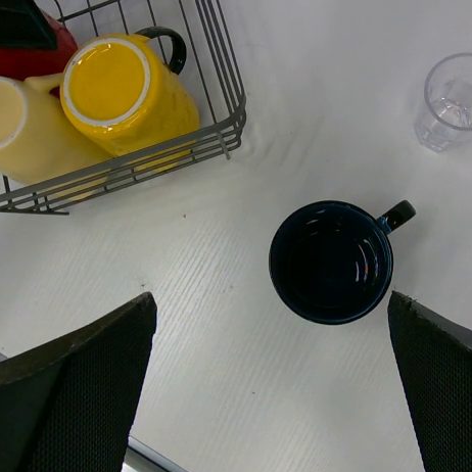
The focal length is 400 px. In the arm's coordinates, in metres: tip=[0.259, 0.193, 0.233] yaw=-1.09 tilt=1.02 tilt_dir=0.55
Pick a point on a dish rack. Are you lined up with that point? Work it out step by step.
Dish rack: at (221, 101)
Spot straight below the gripper: (293, 303)
Error right in the image ≈ -0.074 m
Error up in the image ≈ 0.201 m
Image right, in the arm's axes = (cos(yaw), sin(yaw)) = (cos(-1.09), sin(-1.09)) = (0.462, -0.887)
Image up, in the arm's axes = (-sin(yaw), cos(yaw)) = (0.887, 0.462)
Move = error right · image right + error up · image up = -0.074 · (0.462, -0.887) + 0.201 · (0.887, 0.462) = (0.144, 0.159) m
Target = tip + move = (0.259, 0.193) + (0.144, 0.159) = (0.403, 0.352) m
Length of the move = √(0.144² + 0.159²) = 0.215 m
Lined up (within 0.02 m)? 0.215 ≥ 0.02, so no
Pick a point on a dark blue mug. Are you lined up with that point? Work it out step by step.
Dark blue mug: at (330, 249)
Spot straight below the gripper: (293, 303)
Error right in the image ≈ 0.030 m
Error up in the image ≈ 0.049 m
Image right, in the arm's axes = (cos(yaw), sin(yaw)) = (cos(-1.09), sin(-1.09)) = (0.462, -0.887)
Image up, in the arm's axes = (-sin(yaw), cos(yaw)) = (0.887, 0.462)
Move = error right · image right + error up · image up = 0.030 · (0.462, -0.887) + 0.049 · (0.887, 0.462) = (0.057, -0.004) m
Target = tip + move = (0.259, 0.193) + (0.057, -0.004) = (0.316, 0.189) m
Length of the move = √(0.057² + (-0.004)²) = 0.057 m
Lined up (within 0.02 m)? 0.057 ≥ 0.02, so no
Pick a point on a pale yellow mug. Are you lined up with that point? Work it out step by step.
Pale yellow mug: at (9, 122)
Spot straight below the gripper: (293, 303)
Error right in the image ≈ -0.196 m
Error up in the image ≈ 0.128 m
Image right, in the arm's axes = (cos(yaw), sin(yaw)) = (cos(-1.09), sin(-1.09)) = (0.462, -0.887)
Image up, in the arm's axes = (-sin(yaw), cos(yaw)) = (0.887, 0.462)
Move = error right · image right + error up · image up = -0.196 · (0.462, -0.887) + 0.128 · (0.887, 0.462) = (0.023, 0.233) m
Target = tip + move = (0.259, 0.193) + (0.023, 0.233) = (0.282, 0.426) m
Length of the move = √(0.023² + 0.233²) = 0.234 m
Lined up (within 0.02 m)? 0.234 ≥ 0.02, so no
